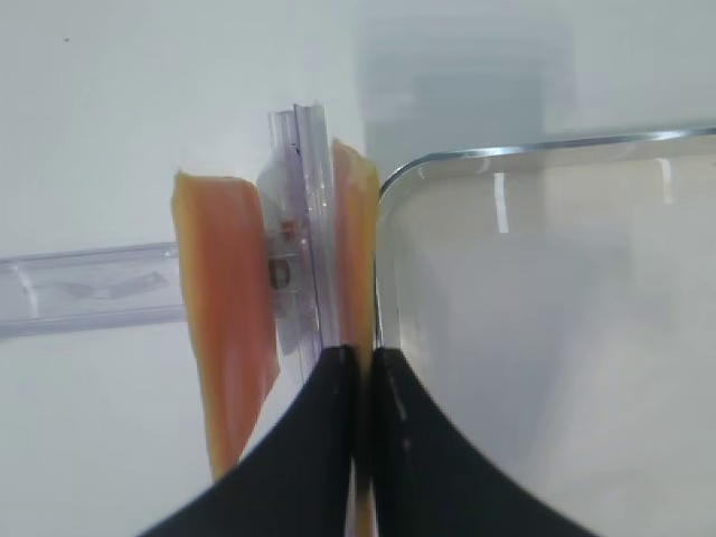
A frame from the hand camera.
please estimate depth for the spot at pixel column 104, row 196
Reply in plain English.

Looks like 0.233 meters.

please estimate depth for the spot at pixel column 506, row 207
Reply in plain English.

Looks like 0.232 meters.

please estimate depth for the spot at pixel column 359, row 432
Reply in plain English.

Looks like 0.108 meters.

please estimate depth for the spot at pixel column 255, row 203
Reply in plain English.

Looks like 0.219 meters.

